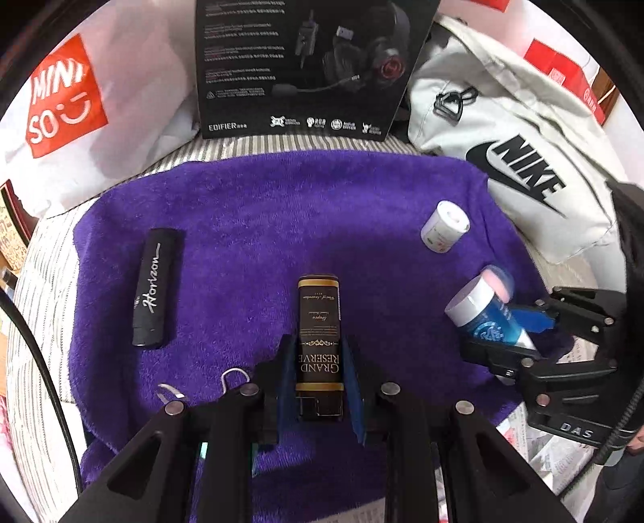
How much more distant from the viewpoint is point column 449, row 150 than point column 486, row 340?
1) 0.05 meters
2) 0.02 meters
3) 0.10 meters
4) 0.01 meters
3)

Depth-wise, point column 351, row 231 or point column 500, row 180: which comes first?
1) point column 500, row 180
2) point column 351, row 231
2)

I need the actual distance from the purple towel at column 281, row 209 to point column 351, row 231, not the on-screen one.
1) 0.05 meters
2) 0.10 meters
1)

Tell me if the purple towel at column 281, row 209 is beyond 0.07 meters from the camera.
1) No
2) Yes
2)

